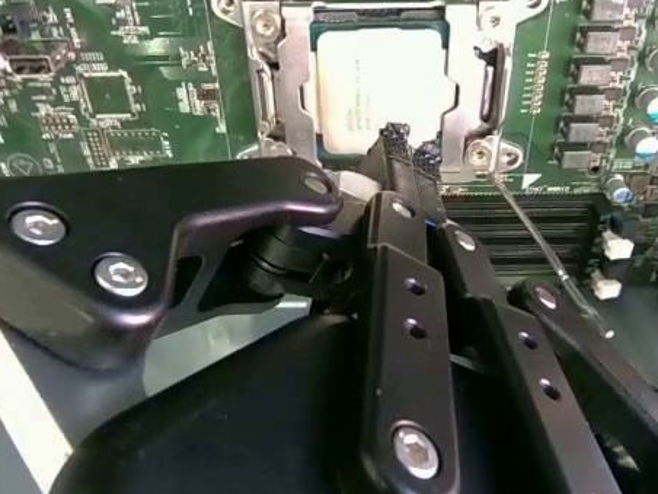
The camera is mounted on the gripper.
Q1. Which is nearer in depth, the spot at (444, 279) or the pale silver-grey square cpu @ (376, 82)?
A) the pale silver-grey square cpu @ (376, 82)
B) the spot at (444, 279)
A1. B)

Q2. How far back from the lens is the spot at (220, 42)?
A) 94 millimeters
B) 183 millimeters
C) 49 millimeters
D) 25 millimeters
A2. B)

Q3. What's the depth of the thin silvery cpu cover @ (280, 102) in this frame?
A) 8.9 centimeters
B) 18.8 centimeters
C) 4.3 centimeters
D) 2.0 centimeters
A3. B)

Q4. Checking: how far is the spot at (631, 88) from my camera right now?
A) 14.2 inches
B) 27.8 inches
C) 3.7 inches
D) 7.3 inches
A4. D)

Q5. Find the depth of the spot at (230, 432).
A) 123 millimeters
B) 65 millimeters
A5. B)

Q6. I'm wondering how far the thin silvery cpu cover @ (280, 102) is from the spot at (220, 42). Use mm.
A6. 27 millimeters

